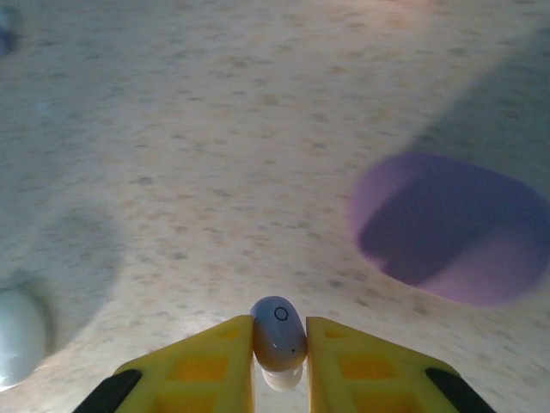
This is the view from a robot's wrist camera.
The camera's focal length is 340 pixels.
Weighing pixel [29, 283] against pixel [296, 72] for camera distance, the nearer is pixel [296, 72].
The small lilac earbud at [278, 331] is at a depth of 90 mm.
The direct distance between the small lilac earbud at [278, 331] and pixel [120, 64] works out to 143 mm.
The distance between the lens and the speckled tabletop at [215, 129] is 145 mm.
Comparing pixel [411, 206] with pixel [394, 151], the object at greater depth is pixel [394, 151].
